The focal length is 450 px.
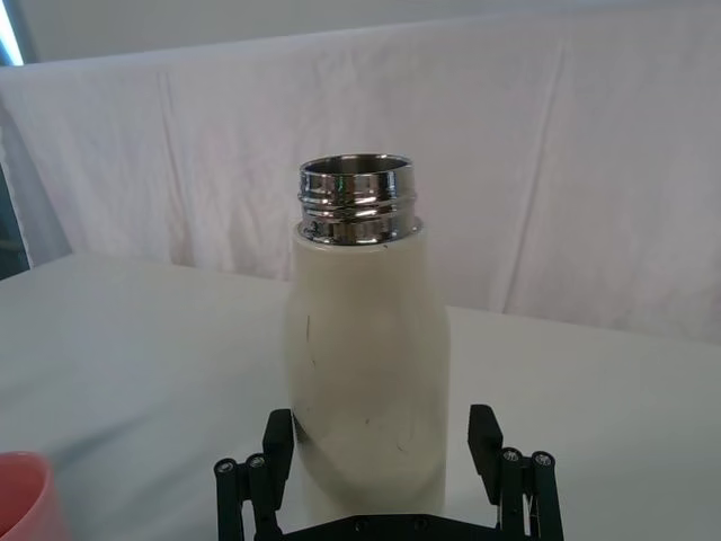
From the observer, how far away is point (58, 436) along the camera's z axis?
35.6 centimetres

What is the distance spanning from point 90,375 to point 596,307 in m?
0.550

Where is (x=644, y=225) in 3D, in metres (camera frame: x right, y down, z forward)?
(0.296, -0.054, 0.464)

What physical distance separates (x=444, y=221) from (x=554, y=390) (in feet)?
0.804

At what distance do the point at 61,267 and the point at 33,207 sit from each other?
0.819 feet

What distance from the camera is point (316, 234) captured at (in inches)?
5.47

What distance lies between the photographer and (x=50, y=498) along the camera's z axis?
209 millimetres

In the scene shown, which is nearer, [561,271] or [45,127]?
[561,271]

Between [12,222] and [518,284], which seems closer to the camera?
[518,284]

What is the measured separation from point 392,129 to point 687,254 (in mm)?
349

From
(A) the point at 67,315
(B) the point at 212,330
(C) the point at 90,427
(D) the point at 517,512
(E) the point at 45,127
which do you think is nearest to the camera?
(D) the point at 517,512

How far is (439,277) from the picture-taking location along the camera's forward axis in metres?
0.579

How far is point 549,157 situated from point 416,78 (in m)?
0.172

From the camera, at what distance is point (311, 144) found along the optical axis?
590 millimetres

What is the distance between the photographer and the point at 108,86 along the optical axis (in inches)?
27.45

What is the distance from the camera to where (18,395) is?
0.410 metres

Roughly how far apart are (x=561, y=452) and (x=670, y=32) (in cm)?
38.2

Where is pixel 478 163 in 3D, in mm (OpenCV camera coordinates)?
(129, -130, 505)

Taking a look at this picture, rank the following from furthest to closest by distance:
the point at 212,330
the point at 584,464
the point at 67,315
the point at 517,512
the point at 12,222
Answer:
the point at 12,222
the point at 67,315
the point at 212,330
the point at 584,464
the point at 517,512

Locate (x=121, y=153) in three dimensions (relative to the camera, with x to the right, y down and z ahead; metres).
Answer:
(-0.410, -0.208, 0.741)

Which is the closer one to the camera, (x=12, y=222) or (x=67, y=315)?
(x=67, y=315)

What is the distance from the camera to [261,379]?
1.365ft

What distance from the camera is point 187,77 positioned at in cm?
63.2
